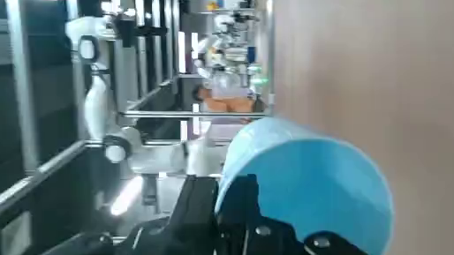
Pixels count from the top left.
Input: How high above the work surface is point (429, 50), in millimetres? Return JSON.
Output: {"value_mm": 0}
